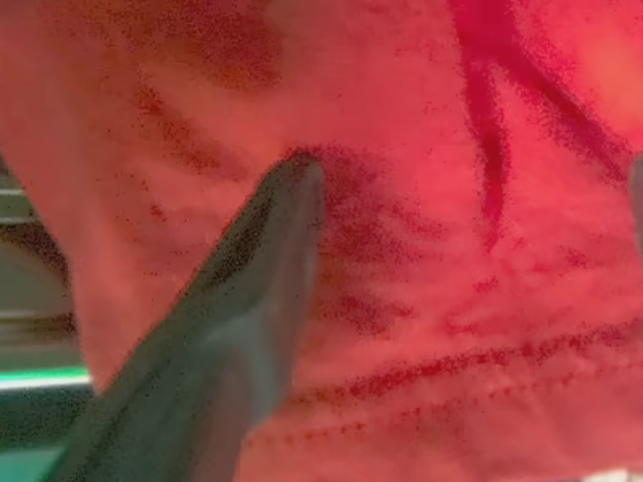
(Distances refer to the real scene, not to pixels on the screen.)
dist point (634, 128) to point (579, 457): 5.2 centimetres
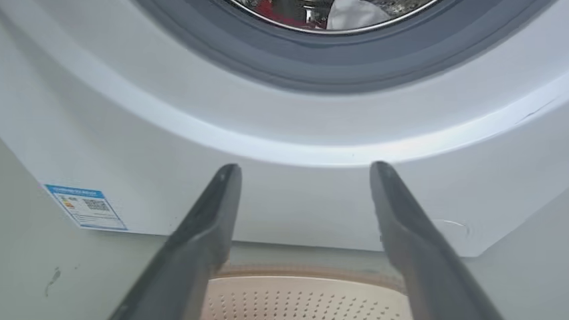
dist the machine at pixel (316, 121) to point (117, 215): 30.8 centimetres
